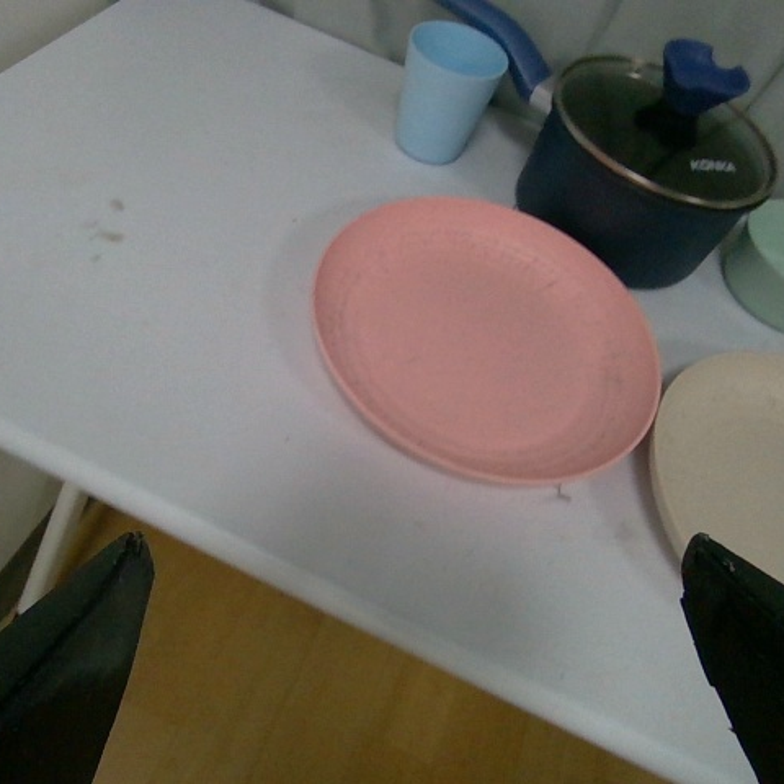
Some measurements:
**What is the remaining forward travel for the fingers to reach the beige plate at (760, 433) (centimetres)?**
Estimated 28.4 cm.

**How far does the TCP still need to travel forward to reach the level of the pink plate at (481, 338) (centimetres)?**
The pink plate at (481, 338): 31.6 cm.

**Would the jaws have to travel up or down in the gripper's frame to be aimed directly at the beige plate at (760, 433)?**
The gripper should go down.

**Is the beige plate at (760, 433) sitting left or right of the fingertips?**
Looks like right.

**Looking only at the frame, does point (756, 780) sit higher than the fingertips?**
No.

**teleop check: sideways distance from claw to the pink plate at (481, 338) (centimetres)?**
Around 8.2 cm right.

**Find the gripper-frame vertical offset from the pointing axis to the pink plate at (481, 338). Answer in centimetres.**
Move 11.0 cm down.

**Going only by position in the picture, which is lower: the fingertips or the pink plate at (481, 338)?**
In the picture, the fingertips appear lower than the pink plate at (481, 338).

